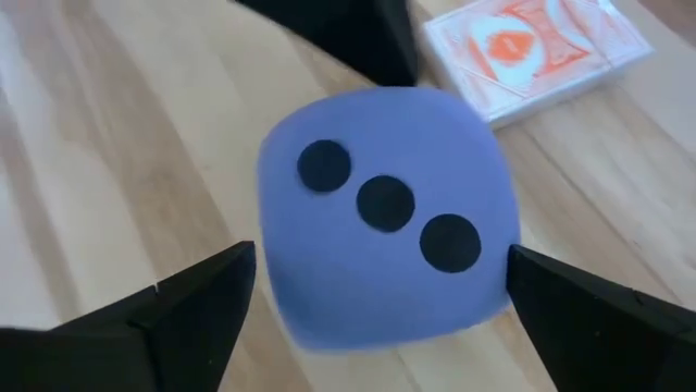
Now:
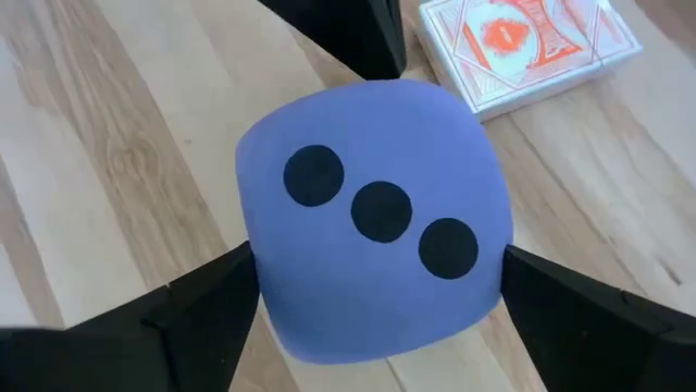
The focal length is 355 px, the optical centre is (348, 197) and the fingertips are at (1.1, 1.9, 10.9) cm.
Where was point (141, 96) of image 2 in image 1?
[163, 126]
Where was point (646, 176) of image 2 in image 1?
[671, 178]
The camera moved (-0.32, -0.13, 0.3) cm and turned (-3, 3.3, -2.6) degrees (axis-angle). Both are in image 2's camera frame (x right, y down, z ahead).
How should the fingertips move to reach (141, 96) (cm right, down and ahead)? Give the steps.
Match in image 1: (163, 126)
Lens distortion: small
Without the rotation = (163, 126) rotated by (3, -3.3, 2.6) degrees = (138, 95)
Parallax in x = 138 - 141 = -3 px, too small to triangulate
Depth ~ 19.9 cm
Right of the camera = (x - centre x) * depth / focal length = (141 - 348) * 19.9 / 355 = -11.6 cm
Down from the camera = (y - centre y) * depth / focal length = (96 - 197) * 19.9 / 355 = -5.7 cm
Offset = (right, down, depth) - fingertips = (-11.6, -5.7, 19.9) - (1.1, 1.9, 10.9) = (-12.7, -7.6, 9.0) cm
Would the fingertips close on that exact spot? no
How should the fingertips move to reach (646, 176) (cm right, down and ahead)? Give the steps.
Match in image 1: (671, 178)
Lens distortion: small
Without the rotation = (671, 178) rotated by (3, -3.3, 2.6) degrees = (637, 174)
Parallax in x = 637 - 646 = -9 px, too small to triangulate
Depth ~ 17.8 cm
Right of the camera ~ 15.2 cm
Down from the camera ~ -1.0 cm
Offset = (right, down, depth) - fingertips = (15.2, -1.0, 17.8) - (1.1, 1.9, 10.9) = (14.1, -2.9, 6.9) cm
Would the fingertips close on that exact spot? no
